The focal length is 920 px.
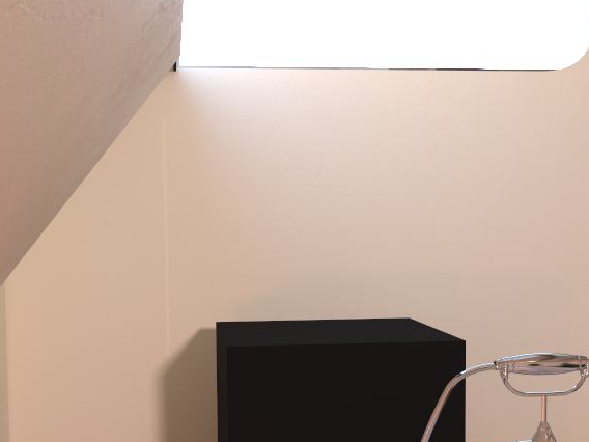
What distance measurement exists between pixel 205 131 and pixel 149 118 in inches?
10.4

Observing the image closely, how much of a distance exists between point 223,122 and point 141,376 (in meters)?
1.25

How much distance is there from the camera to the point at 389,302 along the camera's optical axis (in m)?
4.44

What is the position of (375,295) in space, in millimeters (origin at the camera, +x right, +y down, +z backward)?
(392, 359, -4429)

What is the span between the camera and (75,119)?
1.28 meters

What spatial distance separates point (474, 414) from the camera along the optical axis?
4514mm

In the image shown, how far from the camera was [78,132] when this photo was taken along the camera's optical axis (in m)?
1.38

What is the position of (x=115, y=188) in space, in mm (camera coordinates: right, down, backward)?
(-831, -151, -4265)

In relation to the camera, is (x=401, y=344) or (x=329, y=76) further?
(x=329, y=76)

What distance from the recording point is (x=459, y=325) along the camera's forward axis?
4489mm

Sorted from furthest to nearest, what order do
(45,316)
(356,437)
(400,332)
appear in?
(45,316) → (400,332) → (356,437)

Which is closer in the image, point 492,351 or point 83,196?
point 83,196

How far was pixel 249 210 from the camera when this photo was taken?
4346 millimetres

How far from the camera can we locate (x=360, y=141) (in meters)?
4.42

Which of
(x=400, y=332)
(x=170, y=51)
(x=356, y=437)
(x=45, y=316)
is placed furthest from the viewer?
(x=45, y=316)

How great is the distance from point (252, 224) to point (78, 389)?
3.70 feet

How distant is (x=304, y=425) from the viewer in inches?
129

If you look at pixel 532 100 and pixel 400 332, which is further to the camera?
pixel 532 100

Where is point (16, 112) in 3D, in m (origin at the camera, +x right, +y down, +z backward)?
(-0.28, -0.11, -0.94)

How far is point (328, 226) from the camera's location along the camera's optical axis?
4395mm

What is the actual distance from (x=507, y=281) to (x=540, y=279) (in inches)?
6.7

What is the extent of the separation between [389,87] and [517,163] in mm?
731

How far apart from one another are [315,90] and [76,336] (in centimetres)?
161
